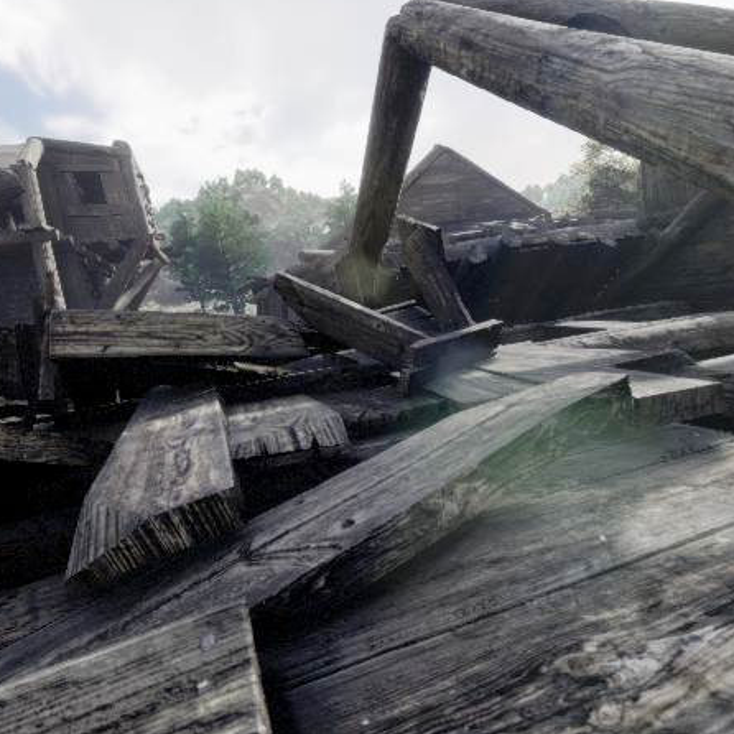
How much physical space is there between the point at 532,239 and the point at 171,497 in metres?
6.76

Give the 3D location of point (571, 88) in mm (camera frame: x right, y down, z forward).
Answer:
(910, -1239, 2162)

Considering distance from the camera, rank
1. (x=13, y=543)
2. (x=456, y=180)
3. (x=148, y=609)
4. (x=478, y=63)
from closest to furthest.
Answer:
1. (x=148, y=609)
2. (x=13, y=543)
3. (x=478, y=63)
4. (x=456, y=180)

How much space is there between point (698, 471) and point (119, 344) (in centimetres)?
223

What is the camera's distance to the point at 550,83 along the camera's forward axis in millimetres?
2297

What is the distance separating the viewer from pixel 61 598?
1432 millimetres

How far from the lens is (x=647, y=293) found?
8.00 m

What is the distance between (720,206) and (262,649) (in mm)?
7810

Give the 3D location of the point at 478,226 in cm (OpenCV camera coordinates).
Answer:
(391, -495, 1772)

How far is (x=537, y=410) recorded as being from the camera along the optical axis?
1438mm

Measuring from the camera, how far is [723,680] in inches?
30.2

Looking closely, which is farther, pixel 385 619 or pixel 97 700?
pixel 385 619

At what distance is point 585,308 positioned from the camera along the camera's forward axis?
925 centimetres

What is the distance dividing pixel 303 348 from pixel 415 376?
0.76 meters

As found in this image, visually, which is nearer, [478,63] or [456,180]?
[478,63]

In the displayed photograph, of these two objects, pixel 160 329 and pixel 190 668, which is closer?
pixel 190 668

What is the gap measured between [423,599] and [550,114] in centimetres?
231

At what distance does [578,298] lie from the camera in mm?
8322

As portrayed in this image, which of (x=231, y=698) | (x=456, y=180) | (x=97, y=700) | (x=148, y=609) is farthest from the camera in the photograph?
(x=456, y=180)

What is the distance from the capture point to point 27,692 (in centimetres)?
83

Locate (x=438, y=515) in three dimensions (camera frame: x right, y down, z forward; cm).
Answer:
(17, 33, 121)

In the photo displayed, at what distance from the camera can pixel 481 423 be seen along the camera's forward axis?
4.94ft

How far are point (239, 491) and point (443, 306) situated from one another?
7.27 feet
